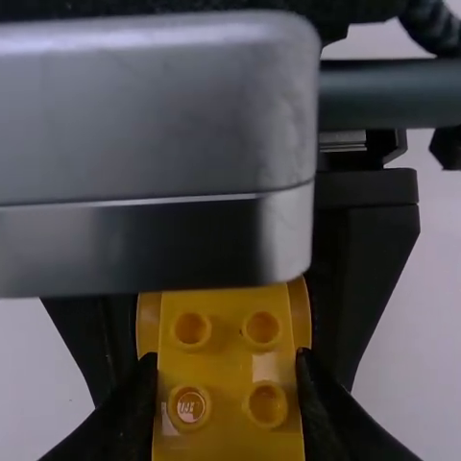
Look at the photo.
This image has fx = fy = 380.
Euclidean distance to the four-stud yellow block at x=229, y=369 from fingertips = 1 cm.
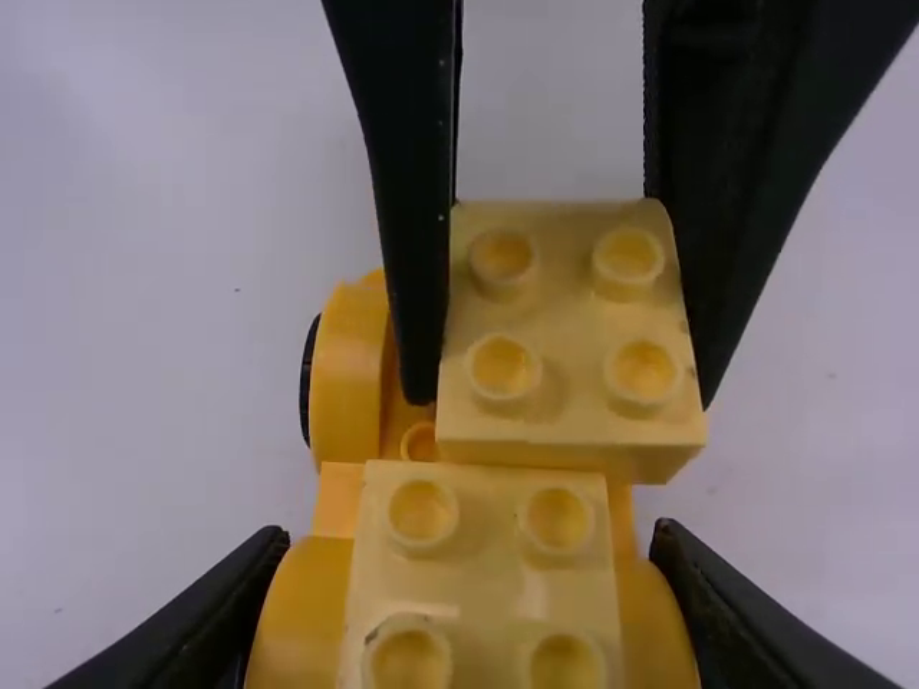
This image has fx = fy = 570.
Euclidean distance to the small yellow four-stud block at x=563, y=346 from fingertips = 4 cm.
